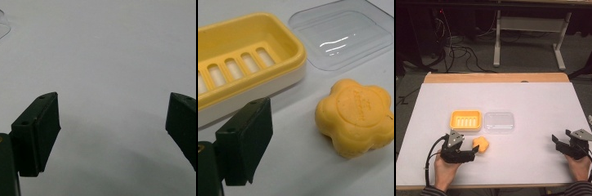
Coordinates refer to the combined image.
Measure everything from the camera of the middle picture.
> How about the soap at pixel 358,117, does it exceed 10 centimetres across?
No.
